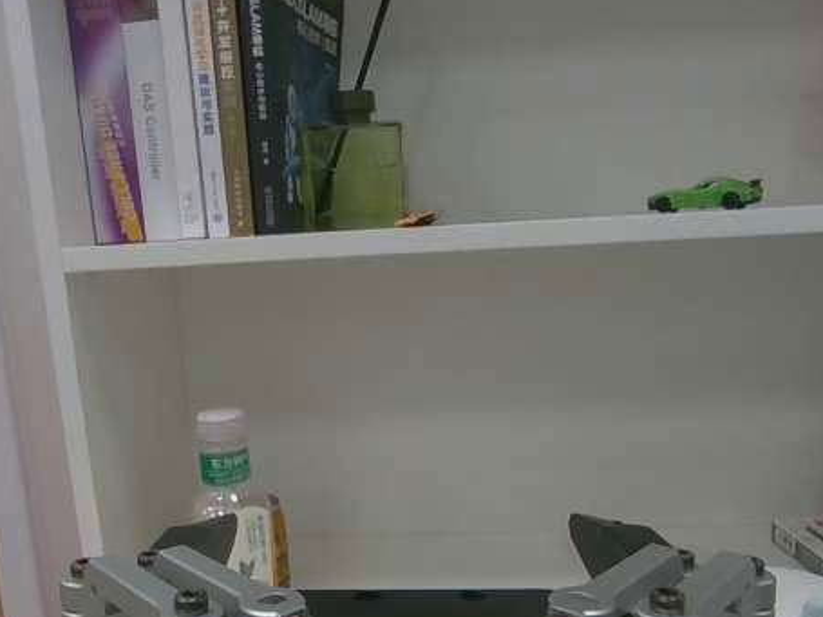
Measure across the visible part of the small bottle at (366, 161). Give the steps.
Real span: about 8.5 cm
Opposite edges: (304, 161), (402, 161)
Span in the image = 402 - 304 = 98 px
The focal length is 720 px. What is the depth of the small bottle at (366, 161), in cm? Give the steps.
Distance = focal length * real span / span in the image = 720 * 8.5 / 98 = 62.4 cm
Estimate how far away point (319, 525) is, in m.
0.816
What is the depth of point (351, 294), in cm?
76.2
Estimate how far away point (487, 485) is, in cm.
79.4
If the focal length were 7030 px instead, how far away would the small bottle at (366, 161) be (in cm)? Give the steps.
Distance = focal length * real span / span in the image = 7030 * 8.5 / 98 = 609.7 cm
